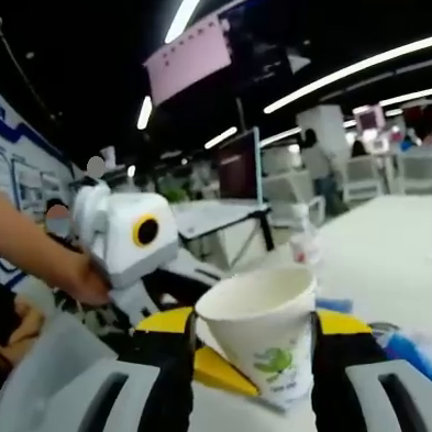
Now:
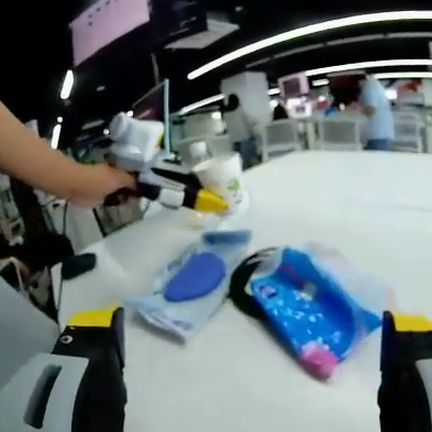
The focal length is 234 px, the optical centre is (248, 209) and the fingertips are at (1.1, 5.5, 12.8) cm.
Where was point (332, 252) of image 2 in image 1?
out of view
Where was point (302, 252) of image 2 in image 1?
[409, 340]
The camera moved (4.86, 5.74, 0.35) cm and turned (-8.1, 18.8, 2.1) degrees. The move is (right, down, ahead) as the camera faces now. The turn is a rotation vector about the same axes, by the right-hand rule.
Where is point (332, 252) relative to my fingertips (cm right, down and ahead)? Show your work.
In image 1: out of view, so can't triangulate
Depth ≈ 21.6 cm
Right of the camera ≈ 8.2 cm
Down from the camera ≈ 4.2 cm
From the fingertips = (right, down, depth) − fingertips = (8.2, 4.2, 21.6) − (1.1, 5.5, 12.8) = (7.1, -1.3, 8.8) cm
Between the fingers? no
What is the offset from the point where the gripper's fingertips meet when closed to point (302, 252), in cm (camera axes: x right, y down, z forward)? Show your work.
In image 1: (409, 340)
Lens distortion: too large to triangulate
Depth ≈ 22.5 cm
Right of the camera ≈ 5.4 cm
Down from the camera ≈ 4.3 cm
From the fingertips = (right, down, depth) − fingertips = (5.4, 4.3, 22.5) − (1.1, 5.5, 12.8) = (4.3, -1.2, 9.7) cm
Between the fingers? no
